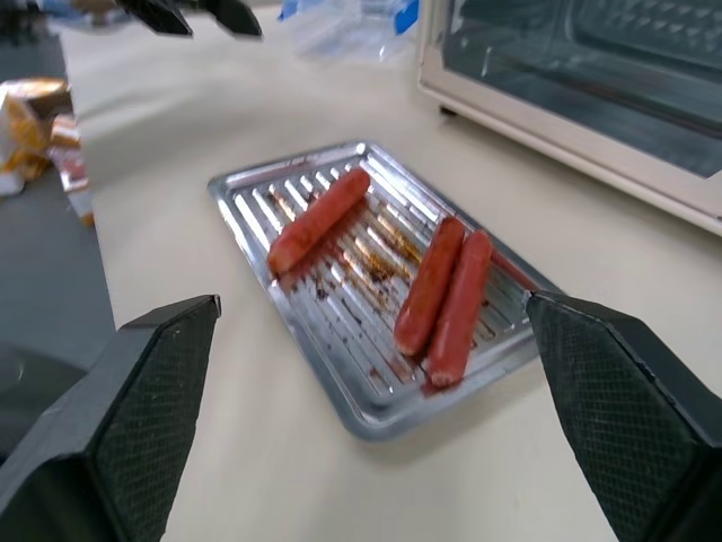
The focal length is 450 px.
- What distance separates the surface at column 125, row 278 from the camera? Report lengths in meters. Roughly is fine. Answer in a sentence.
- Relative to the camera, the surface at column 125, row 278 sits at a depth of 0.26 m.
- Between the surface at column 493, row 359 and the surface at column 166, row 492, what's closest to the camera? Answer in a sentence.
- Measured from the camera, the closer of the surface at column 493, row 359 and the surface at column 166, row 492 is the surface at column 166, row 492.
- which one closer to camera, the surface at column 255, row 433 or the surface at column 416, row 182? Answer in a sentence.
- Looking at the surface at column 255, row 433 and the surface at column 416, row 182, what sits nearer the lens is the surface at column 255, row 433.
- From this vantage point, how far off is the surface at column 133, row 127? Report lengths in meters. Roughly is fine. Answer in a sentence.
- The surface at column 133, row 127 sits 0.40 m from the camera.
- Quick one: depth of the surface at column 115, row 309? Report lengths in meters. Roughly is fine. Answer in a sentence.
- From the lens, the surface at column 115, row 309 is about 0.24 m away.
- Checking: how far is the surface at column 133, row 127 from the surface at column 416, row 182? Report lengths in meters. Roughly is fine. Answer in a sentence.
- A straight line from the surface at column 133, row 127 to the surface at column 416, row 182 would be 0.27 m long.
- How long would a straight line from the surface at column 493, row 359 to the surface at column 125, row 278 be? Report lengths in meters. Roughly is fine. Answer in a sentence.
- Measured point to point, the surface at column 493, row 359 and the surface at column 125, row 278 are 0.21 m apart.
